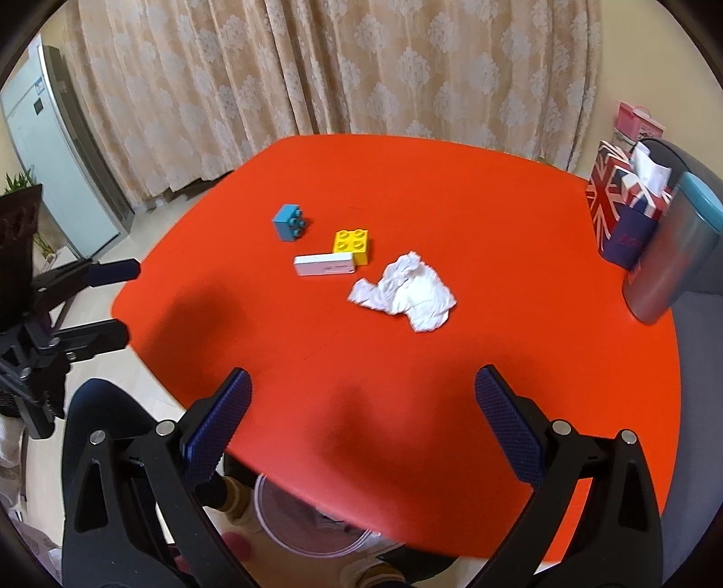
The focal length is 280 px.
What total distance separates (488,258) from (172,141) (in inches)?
63.82

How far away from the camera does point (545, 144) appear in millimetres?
922

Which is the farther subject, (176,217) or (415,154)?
(176,217)

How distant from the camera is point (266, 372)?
21.6cm

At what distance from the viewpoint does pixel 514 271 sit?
24.5 centimetres

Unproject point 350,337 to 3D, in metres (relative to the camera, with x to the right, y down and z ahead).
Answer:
(-0.009, 0.037, 0.227)

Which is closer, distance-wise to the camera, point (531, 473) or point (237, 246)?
point (531, 473)

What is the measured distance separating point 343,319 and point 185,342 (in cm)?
17.0

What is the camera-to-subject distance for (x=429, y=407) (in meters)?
0.183

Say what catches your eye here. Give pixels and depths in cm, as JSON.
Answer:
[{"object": "white rectangular block", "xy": [323, 265], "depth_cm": 26.3}, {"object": "yellow building brick", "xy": [351, 244], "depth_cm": 26.6}, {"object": "blue building brick", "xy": [289, 223], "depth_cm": 29.3}, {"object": "crumpled white tissue", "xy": [407, 296], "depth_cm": 21.7}]

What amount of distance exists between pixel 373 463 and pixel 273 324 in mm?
149

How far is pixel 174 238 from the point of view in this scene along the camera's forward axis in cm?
37.0

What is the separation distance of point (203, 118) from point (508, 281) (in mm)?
1481

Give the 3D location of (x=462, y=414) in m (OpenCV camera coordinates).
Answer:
(0.072, 0.086, 0.176)

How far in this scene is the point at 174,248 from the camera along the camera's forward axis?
0.351 metres

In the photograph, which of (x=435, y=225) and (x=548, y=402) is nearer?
(x=548, y=402)

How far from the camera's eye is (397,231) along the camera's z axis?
29.8 centimetres

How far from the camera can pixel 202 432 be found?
0.222 feet
